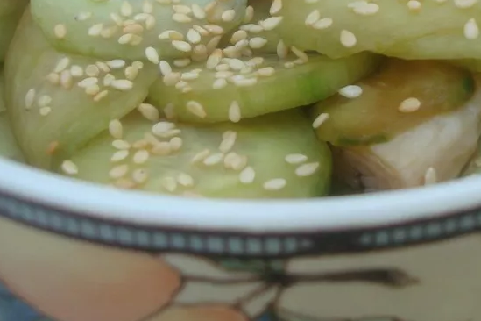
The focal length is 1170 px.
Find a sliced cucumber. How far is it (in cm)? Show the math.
Location: (212, 158)
Edges: (73, 158), (330, 160)
Apparent span = √((330 − 73)² + (160 − 158)²) = 257 px
Physical span ≈ 4.2 cm
Depth = focal length × physical span ÷ apparent span = 1170 × 4.2 ÷ 257 = 19.1 cm
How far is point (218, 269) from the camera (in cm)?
15.9
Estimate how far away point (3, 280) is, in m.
0.174
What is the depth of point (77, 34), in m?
0.207
